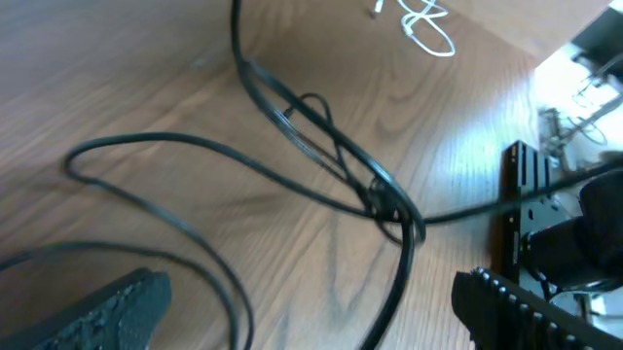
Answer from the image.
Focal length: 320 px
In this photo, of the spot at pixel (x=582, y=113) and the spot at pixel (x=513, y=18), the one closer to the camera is the spot at pixel (x=513, y=18).
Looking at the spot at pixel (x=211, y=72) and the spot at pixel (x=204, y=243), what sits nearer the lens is the spot at pixel (x=204, y=243).
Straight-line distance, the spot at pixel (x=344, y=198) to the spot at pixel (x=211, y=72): 22 cm.
